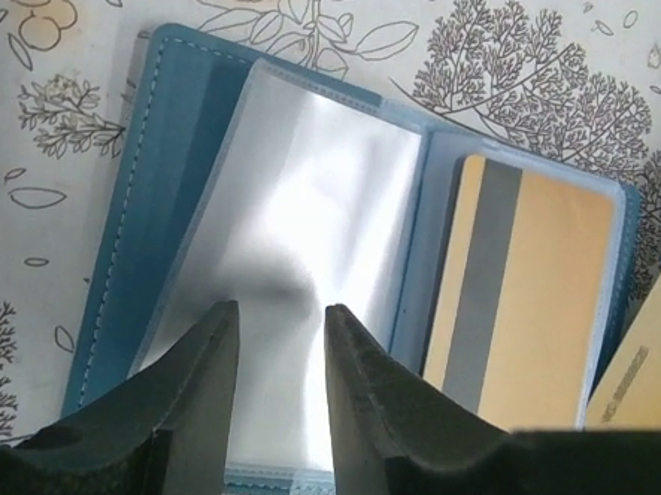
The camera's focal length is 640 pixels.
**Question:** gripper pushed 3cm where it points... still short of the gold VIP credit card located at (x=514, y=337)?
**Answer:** no

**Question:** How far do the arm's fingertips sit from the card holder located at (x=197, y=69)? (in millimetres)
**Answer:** About 60mm.

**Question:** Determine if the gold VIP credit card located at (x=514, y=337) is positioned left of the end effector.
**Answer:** no

